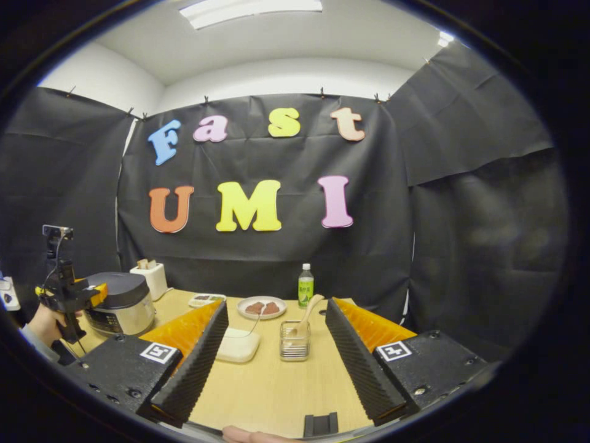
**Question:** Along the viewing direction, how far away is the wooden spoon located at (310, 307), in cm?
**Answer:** 50.2cm.

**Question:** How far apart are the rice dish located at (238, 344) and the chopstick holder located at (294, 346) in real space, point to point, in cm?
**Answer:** About 14.6cm.

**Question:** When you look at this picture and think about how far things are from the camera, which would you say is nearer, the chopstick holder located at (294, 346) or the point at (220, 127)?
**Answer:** The chopstick holder located at (294, 346) sits closer.

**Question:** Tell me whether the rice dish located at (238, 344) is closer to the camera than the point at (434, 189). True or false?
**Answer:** True

